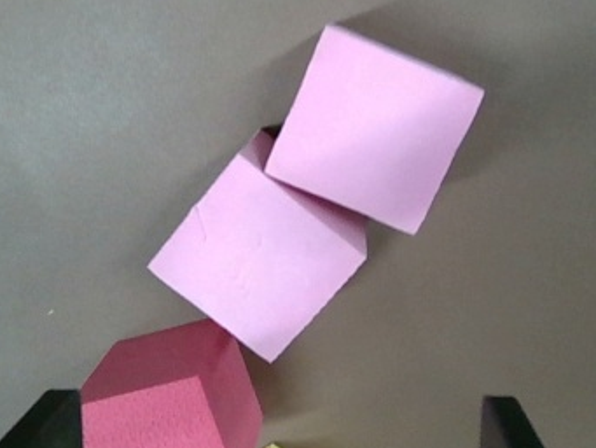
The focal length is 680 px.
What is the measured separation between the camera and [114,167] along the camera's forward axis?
1.049 feet

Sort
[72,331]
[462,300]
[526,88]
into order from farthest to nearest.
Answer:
1. [72,331]
2. [462,300]
3. [526,88]

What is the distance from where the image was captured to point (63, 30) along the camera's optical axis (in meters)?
0.301

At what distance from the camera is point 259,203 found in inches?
10.11

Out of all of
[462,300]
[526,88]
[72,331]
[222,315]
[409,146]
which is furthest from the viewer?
[72,331]

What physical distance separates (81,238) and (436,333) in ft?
0.584

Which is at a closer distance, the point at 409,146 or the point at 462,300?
the point at 409,146

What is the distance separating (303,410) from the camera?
35.2cm

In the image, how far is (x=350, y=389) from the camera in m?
0.346

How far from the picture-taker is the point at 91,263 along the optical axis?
0.336 meters

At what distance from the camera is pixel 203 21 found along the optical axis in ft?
0.969

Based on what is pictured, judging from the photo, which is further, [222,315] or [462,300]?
[462,300]

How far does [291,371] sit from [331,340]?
0.027 metres

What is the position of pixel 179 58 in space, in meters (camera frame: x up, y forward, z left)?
(0.074, 0.301, 0.053)

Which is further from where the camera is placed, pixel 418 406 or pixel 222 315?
pixel 418 406

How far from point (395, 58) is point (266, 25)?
0.081 metres

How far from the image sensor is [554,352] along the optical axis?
33.1 cm

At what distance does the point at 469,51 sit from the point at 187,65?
0.411ft

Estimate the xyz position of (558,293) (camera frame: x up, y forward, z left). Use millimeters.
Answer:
(-33, 321, -125)

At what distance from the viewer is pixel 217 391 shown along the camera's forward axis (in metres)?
0.299

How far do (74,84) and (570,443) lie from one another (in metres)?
0.299

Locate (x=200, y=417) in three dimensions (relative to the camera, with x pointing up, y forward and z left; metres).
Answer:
(-0.080, 0.289, 0.040)
